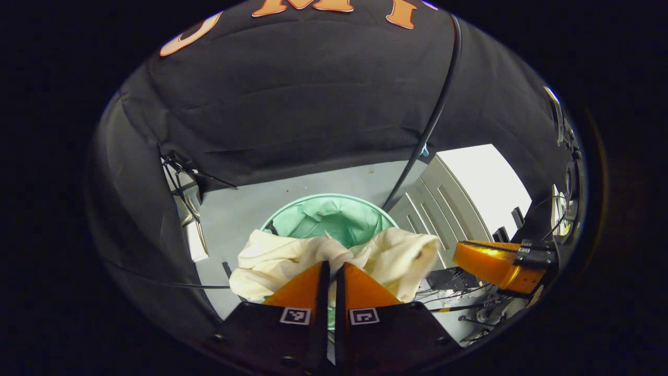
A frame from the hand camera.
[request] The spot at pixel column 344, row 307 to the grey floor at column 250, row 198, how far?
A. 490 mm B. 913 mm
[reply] B
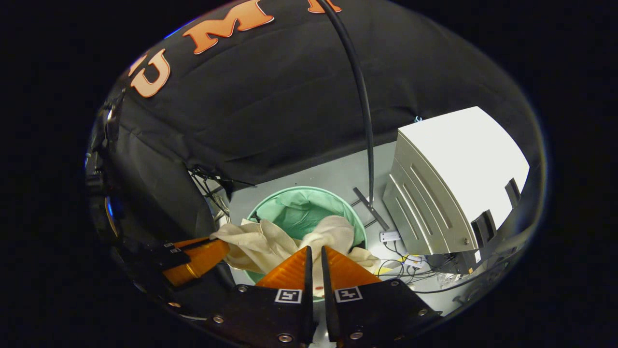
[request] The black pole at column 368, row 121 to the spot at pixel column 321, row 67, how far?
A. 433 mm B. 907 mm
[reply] A
